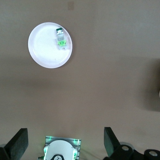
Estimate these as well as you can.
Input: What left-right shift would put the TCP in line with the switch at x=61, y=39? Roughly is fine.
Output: left 2 inches
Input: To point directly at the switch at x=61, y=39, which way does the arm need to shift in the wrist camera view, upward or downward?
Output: up
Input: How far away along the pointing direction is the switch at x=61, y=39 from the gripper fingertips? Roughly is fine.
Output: 14 inches
